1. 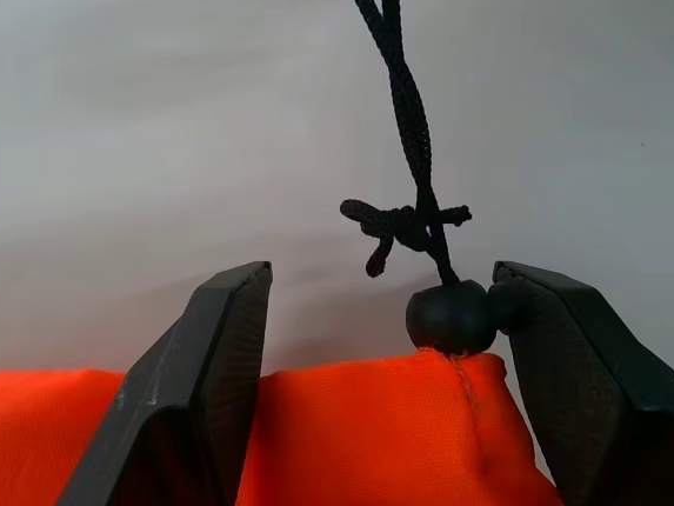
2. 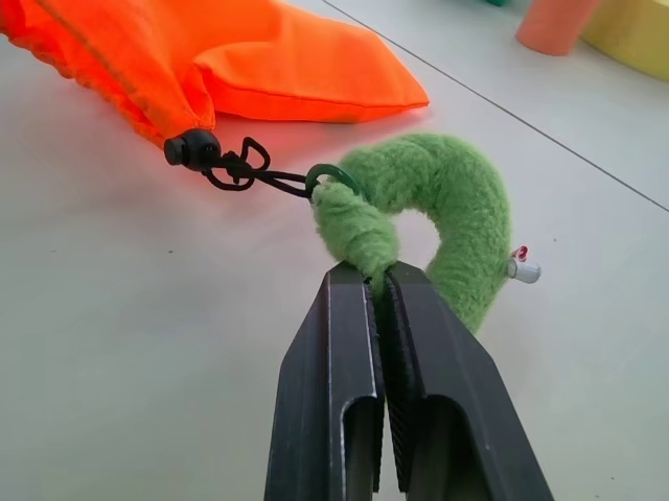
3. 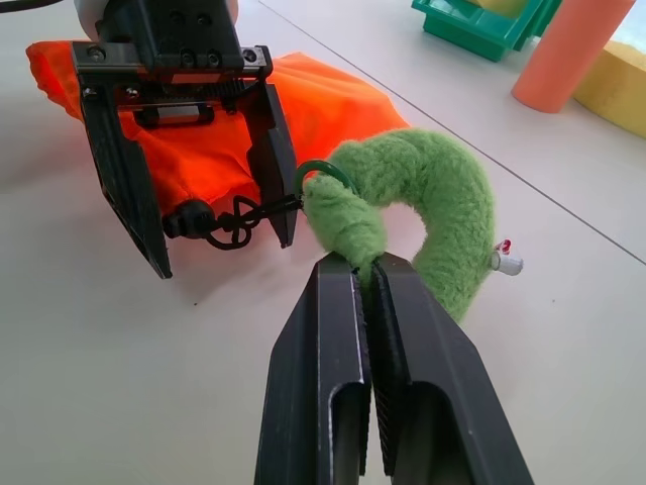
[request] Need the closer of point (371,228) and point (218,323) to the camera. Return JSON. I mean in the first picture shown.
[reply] {"value": "point (218,323)"}
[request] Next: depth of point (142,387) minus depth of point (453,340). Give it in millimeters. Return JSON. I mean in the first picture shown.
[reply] {"value_mm": -24}
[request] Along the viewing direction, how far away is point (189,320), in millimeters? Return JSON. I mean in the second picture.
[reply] {"value_mm": 147}
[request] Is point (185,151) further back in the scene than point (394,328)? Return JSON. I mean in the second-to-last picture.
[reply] {"value": true}
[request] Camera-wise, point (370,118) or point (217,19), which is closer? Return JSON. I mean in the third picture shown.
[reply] {"value": "point (217,19)"}
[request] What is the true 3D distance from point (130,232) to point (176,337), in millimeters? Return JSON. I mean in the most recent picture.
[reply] {"value_mm": 46}
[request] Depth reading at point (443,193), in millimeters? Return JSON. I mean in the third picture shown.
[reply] {"value_mm": 111}
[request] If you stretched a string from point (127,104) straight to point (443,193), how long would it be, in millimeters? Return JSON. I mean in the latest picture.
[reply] {"value_mm": 124}
